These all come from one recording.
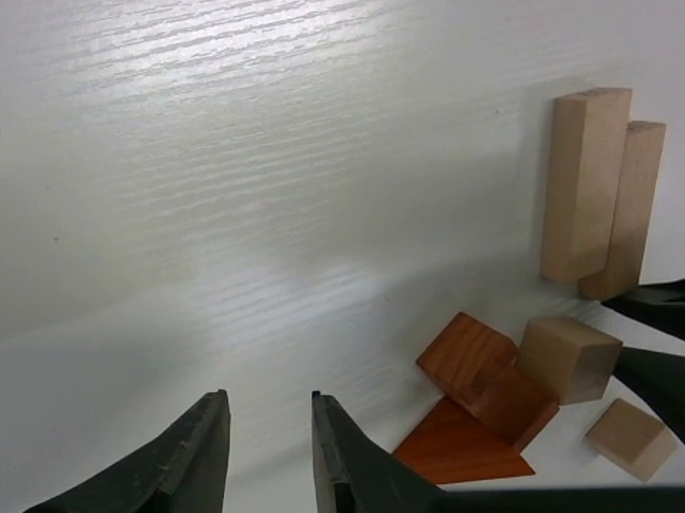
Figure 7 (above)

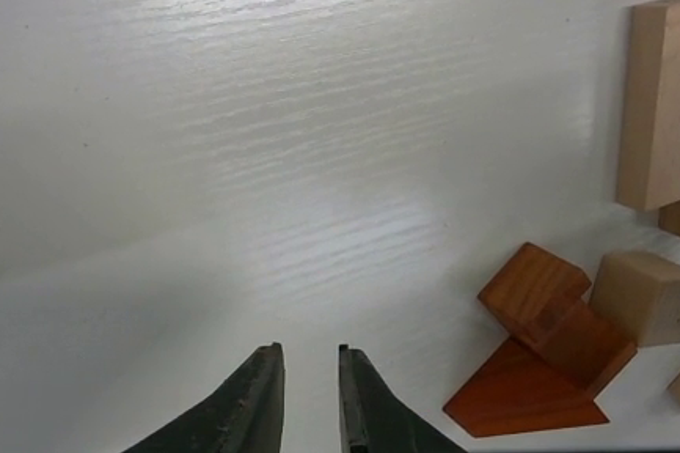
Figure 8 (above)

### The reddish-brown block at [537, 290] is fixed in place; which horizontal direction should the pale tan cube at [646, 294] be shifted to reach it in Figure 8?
left

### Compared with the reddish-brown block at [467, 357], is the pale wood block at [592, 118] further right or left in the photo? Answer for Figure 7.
right

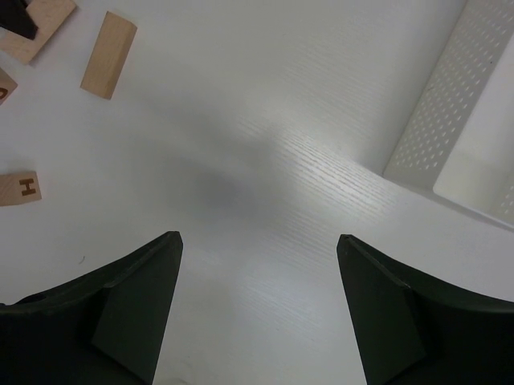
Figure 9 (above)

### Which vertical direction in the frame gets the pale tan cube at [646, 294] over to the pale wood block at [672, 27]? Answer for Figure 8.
up

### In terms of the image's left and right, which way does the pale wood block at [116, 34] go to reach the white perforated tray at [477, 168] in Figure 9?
right

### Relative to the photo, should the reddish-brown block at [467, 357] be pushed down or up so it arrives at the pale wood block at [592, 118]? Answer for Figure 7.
up

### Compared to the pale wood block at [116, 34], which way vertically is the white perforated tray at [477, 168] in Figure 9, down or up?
down

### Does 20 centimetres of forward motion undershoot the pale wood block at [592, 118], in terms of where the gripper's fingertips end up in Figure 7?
no

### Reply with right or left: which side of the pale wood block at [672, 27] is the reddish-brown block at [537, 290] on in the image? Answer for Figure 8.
left

